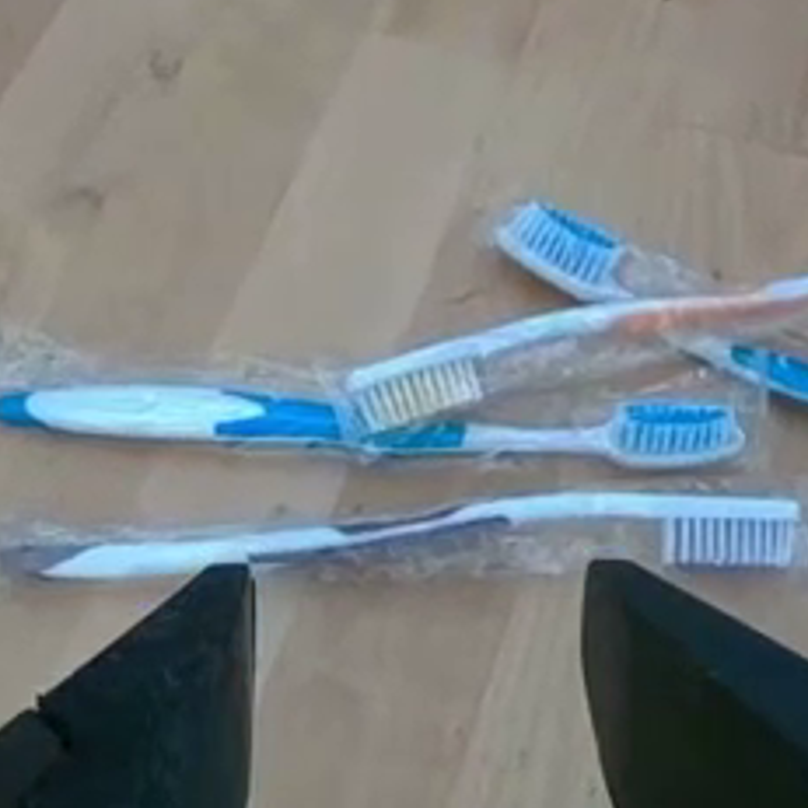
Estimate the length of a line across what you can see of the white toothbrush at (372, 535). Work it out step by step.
Actual span ~ 18.9 cm
Edges: (1, 542), (805, 529)
Span in pixels = sqrt((805 - 1)**2 + (542 - 529)**2) = 804 px
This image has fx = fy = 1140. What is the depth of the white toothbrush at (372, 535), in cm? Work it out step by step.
Depth = focal length * actual span / span in pixels = 1140 * 18.9 / 804 = 26.8 cm
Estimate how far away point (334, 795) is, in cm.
24.5
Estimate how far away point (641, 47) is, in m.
0.327
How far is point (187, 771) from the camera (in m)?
0.075
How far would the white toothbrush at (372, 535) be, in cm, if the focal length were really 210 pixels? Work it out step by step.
Depth = focal length * actual span / span in pixels = 210 * 18.9 / 804 = 4.9 cm
